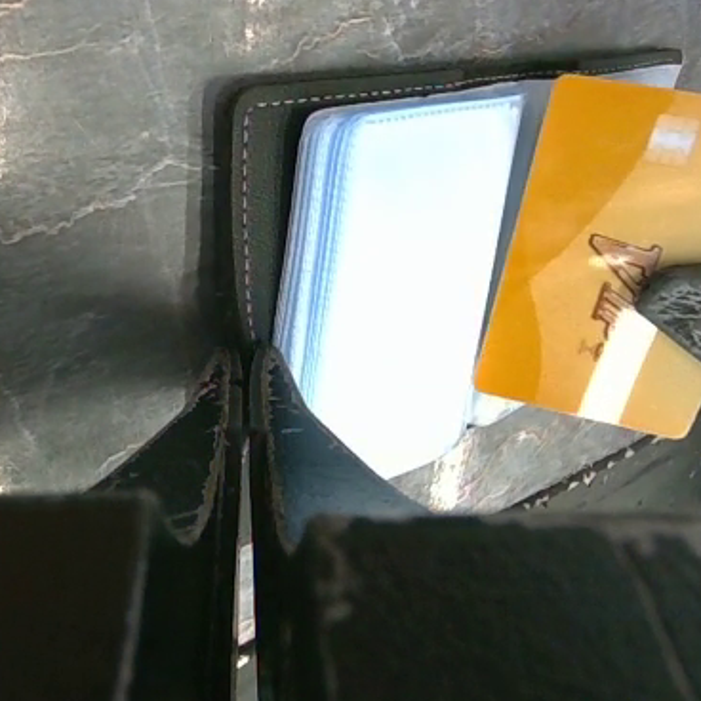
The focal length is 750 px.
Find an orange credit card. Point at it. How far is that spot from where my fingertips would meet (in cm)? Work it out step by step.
Where the fingertips would meet: pixel (246, 371), depth ≈ 14.9 cm
Orange credit card: pixel (650, 180), depth ≈ 16.4 cm
Forward = object depth - fingertip depth = 16.4 - 14.9 = 1.5 cm
Right of the fingertips ≈ 8.9 cm
Down from the fingertips ≈ -4.0 cm
Straight-line distance = sqrt(forward^2 + right^2 + down^2) = sqrt(1.5^2 + 8.9^2 + (-4.0)^2) = 9.9 cm
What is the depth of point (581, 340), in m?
0.18
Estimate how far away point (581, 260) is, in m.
0.17
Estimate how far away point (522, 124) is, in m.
0.17
